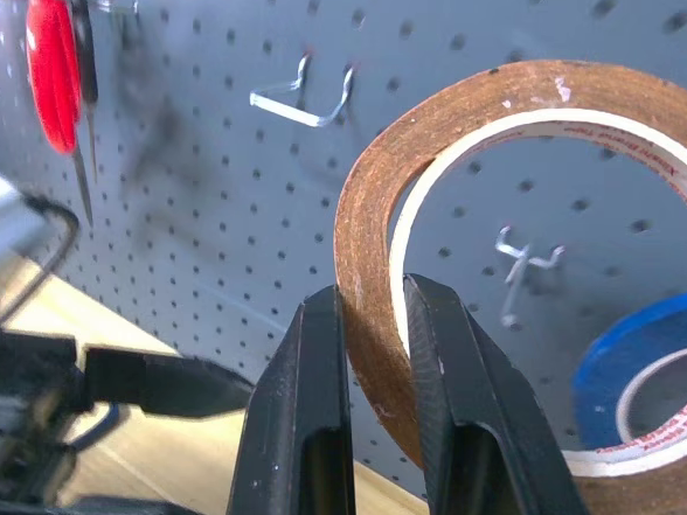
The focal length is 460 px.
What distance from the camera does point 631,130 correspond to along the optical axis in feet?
0.328

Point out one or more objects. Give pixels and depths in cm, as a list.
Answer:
- bare hook (524,259): 23.1 cm

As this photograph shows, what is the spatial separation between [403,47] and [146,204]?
243 millimetres

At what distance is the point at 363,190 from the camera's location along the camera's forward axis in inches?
4.22

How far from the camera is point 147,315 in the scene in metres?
0.430

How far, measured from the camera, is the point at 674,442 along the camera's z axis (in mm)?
96

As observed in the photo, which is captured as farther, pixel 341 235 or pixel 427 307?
pixel 341 235

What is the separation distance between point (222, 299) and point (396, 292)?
0.950ft

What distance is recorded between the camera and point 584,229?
21.2 cm

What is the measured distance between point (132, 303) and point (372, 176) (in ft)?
1.287

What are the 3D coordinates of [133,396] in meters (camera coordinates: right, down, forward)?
(-0.080, 0.053, 0.173)

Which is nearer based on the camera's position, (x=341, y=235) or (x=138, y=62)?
(x=341, y=235)

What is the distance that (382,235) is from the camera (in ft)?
0.341

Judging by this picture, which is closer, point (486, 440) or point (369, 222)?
point (486, 440)

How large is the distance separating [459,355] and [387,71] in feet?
0.618

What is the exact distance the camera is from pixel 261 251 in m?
0.323

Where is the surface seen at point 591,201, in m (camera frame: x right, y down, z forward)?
(0.112, -0.025, 0.207)

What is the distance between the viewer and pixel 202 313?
38.7 centimetres
